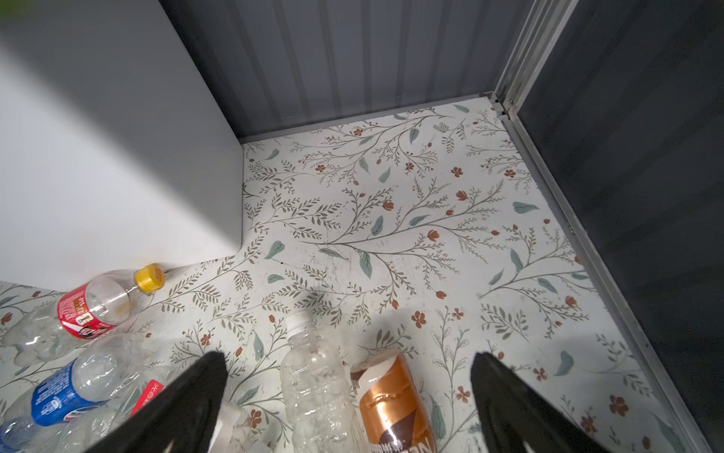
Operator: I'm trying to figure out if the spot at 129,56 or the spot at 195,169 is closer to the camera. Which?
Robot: The spot at 129,56.
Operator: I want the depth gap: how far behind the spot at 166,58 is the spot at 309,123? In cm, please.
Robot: 20.9 cm.
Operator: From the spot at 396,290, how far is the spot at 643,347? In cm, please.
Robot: 29.9 cm.
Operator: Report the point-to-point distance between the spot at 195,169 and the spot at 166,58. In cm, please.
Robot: 11.6 cm.
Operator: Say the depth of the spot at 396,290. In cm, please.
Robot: 31.8 cm.
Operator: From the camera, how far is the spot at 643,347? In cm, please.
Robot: 30.3 cm.
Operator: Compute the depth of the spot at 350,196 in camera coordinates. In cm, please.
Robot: 38.5 cm.
